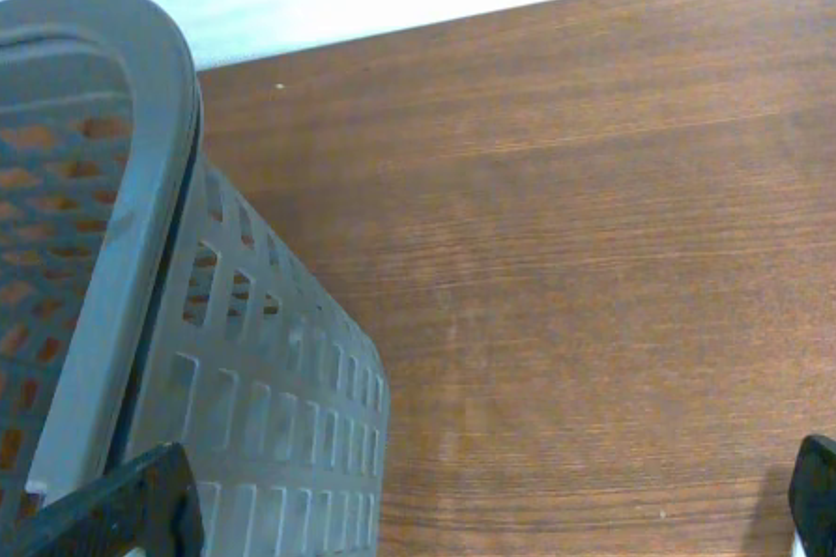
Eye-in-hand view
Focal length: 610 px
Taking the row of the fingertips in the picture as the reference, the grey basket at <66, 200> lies above it.
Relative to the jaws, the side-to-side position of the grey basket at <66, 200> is 9 in left.
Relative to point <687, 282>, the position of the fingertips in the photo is lower.
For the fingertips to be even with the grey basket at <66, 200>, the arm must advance 9 in.
